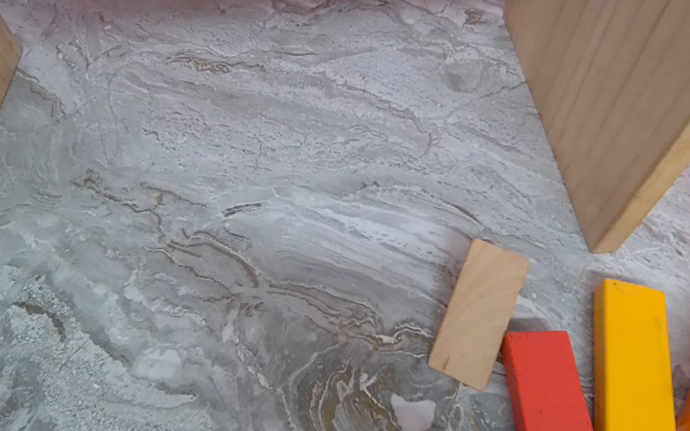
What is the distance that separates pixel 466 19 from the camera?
38.5 centimetres

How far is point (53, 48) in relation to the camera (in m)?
0.381

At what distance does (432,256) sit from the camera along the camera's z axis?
0.918 feet

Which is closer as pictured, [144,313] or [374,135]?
[144,313]

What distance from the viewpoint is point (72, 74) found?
36.6cm

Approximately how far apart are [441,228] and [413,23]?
175 millimetres

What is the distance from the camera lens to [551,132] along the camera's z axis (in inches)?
12.34

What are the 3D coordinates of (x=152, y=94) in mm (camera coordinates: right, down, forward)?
(-137, -81, 353)

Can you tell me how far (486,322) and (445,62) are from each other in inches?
7.58

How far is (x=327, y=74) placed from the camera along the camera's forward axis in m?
0.358

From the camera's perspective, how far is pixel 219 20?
394 millimetres

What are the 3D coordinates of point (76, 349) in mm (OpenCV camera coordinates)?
(-139, 65, 259)

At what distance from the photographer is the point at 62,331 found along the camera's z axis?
26.4cm

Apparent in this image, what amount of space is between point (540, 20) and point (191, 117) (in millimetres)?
239

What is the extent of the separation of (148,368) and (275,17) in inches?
10.42

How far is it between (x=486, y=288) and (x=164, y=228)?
18.5 cm

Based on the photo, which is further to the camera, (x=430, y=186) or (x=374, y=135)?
(x=374, y=135)

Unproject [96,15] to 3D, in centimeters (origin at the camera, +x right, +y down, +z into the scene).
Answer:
(-20.2, -15.2, 40.1)

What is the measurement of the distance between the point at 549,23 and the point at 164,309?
0.277 m

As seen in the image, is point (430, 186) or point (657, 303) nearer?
point (657, 303)

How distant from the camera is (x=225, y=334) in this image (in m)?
0.261

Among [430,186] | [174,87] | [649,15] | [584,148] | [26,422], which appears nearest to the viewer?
[649,15]

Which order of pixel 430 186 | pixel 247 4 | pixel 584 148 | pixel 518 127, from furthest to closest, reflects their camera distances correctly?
1. pixel 247 4
2. pixel 518 127
3. pixel 430 186
4. pixel 584 148
